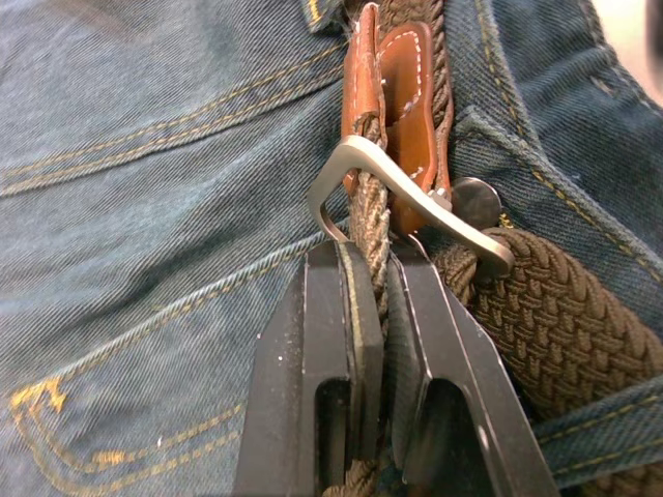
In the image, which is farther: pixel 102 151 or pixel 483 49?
pixel 102 151

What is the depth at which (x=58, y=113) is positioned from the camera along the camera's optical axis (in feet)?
0.508

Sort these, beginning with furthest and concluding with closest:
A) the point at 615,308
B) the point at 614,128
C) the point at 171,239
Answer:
the point at 171,239 → the point at 614,128 → the point at 615,308

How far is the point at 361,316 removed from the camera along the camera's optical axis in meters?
0.066

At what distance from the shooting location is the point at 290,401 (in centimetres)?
5.7

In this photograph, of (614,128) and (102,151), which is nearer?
(614,128)

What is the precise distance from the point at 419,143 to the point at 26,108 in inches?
6.34

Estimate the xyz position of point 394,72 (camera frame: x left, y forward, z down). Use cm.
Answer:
(-1.5, 9.2, -4.0)

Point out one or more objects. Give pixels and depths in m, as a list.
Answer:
- braided belt (559, 331): 0.074 m
- buckle (357, 171): 0.083 m

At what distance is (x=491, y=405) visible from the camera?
5.6 centimetres

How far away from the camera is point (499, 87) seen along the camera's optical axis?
0.094 m

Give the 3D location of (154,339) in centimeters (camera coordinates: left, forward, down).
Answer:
(4.9, 11.4, 2.6)

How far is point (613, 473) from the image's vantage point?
0.068 metres

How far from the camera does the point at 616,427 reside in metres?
0.067

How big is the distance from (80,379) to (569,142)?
0.472 ft

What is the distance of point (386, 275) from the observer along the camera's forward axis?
76 mm

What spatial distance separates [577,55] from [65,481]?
0.176 meters

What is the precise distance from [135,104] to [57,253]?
2.30 inches
